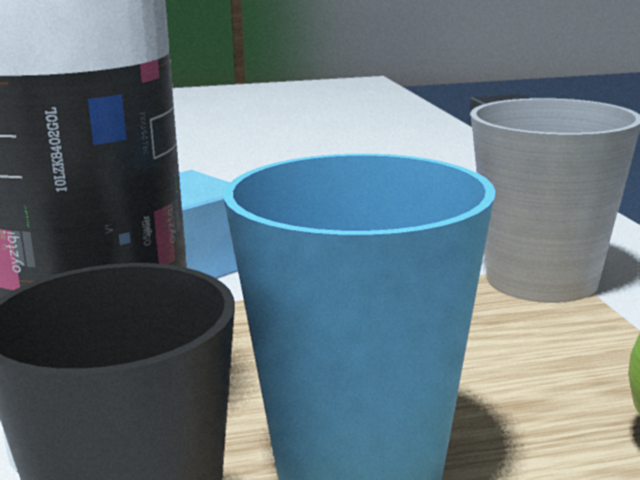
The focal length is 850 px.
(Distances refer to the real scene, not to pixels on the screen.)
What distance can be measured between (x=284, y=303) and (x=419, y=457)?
0.243ft

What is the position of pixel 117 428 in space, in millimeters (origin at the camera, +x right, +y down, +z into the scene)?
(-52, 48, 217)

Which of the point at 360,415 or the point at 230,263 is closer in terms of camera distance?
the point at 360,415

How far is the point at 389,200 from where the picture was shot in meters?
0.322

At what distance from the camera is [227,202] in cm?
27.0

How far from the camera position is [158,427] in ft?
0.728

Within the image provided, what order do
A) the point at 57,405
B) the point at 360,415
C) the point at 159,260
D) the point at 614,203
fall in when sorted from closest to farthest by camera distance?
1. the point at 57,405
2. the point at 360,415
3. the point at 159,260
4. the point at 614,203

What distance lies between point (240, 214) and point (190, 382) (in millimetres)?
58

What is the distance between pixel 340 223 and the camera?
326mm

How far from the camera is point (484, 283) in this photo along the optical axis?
47.6 centimetres

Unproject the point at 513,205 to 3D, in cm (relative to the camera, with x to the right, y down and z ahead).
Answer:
(9.8, -1.8, 43.3)

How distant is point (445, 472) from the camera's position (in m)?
0.315

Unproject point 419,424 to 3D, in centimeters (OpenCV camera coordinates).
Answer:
(3.2, 6.0, 27.8)

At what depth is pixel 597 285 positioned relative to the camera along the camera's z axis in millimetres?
462

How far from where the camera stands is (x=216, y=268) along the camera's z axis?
0.488 m

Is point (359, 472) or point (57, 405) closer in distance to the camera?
point (57, 405)

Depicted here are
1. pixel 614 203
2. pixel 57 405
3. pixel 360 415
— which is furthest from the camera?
pixel 614 203

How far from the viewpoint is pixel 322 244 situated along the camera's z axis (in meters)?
0.243

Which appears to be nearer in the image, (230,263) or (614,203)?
(614,203)

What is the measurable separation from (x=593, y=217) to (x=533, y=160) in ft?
0.149

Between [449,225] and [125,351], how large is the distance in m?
0.114

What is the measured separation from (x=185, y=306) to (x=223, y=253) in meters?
0.220

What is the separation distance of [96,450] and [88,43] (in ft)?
0.399
